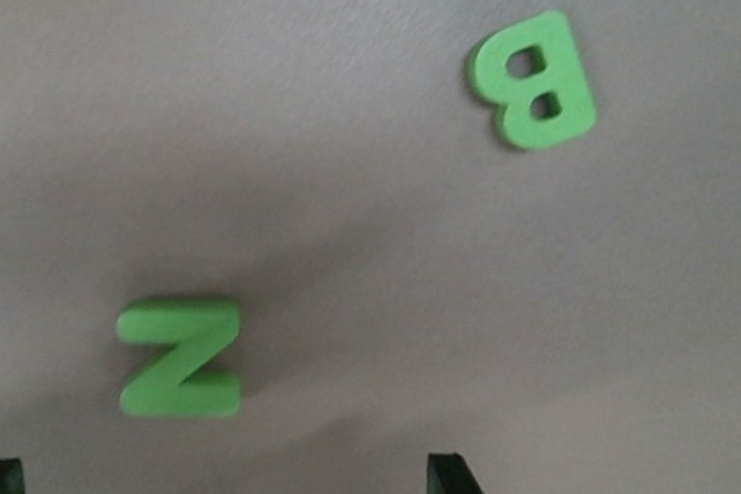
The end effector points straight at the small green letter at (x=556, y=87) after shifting 8.0 cm to the right and 9.1 cm up.
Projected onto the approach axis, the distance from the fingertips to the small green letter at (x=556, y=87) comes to 1.1 cm.
